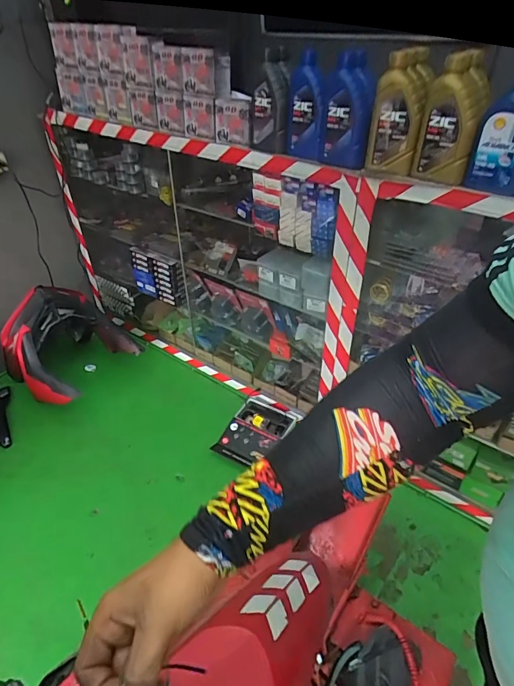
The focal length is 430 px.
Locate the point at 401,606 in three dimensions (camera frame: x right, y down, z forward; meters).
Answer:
(0.420, 0.765, 1.248)

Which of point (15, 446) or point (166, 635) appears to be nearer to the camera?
point (166, 635)

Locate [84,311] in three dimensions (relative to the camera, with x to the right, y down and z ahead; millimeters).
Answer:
(-783, -141, 1947)

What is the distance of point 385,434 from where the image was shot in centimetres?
35.6

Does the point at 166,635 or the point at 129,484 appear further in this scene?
the point at 129,484

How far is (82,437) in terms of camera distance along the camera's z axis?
1.85 m

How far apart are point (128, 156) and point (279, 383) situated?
1044 millimetres

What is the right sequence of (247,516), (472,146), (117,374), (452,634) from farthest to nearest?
(117,374)
(452,634)
(472,146)
(247,516)

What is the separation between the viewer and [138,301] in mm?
2077

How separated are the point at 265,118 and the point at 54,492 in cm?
151.8

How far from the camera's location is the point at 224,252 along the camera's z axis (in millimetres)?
1666

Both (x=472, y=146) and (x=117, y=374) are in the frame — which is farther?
(x=117, y=374)

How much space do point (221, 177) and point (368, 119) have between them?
64.2 cm

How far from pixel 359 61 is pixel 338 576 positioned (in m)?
1.28

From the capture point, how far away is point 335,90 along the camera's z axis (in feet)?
3.45

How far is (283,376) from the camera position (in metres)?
1.78

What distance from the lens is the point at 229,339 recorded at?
6.467 ft

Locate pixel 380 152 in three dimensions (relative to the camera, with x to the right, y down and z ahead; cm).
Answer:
(29.5, -45.6, 102.9)

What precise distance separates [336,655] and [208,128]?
151.1 cm

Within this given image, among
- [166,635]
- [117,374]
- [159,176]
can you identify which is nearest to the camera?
[166,635]

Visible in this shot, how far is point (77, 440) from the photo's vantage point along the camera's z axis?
6.001 feet

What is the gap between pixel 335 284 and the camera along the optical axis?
1286 mm

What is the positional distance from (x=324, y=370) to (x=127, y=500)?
86.4 cm
